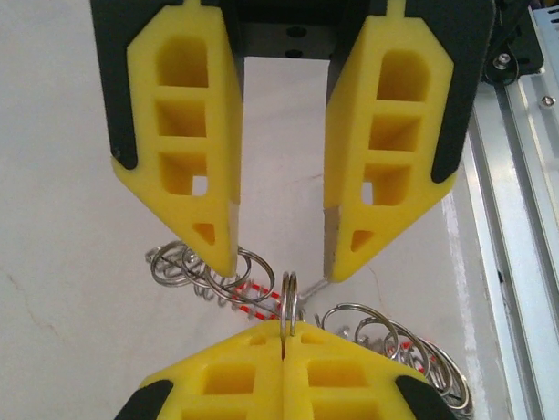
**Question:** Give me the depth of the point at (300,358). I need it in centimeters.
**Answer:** Roughly 7.1 cm.

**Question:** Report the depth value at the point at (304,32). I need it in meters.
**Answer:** Estimated at 0.113 m.

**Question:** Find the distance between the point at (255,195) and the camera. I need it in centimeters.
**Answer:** Looks like 31.1 cm.

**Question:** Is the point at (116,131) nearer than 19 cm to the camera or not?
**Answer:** Yes.

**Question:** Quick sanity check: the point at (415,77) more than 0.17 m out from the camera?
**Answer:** No.

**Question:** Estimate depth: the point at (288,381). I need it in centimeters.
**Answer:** The point at (288,381) sits about 6.3 cm away.

